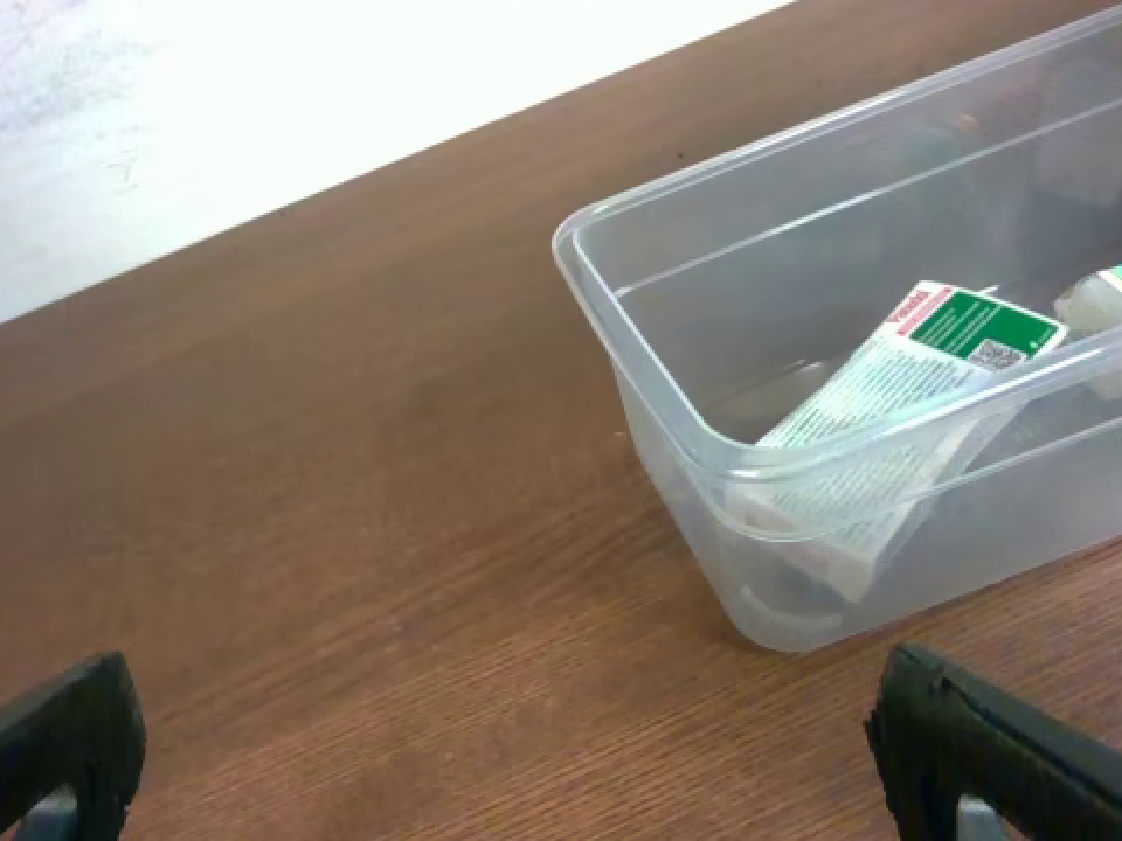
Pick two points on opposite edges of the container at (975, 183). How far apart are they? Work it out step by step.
Physical span: about 15.7 cm
Opposite edges: (890, 94), (1064, 555)
Apparent span = sqrt((1064 - 890)^2 + (555 - 94)^2) = 493 px
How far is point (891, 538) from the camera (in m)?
0.189
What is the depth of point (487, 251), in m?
0.445
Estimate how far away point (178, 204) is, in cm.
55.0
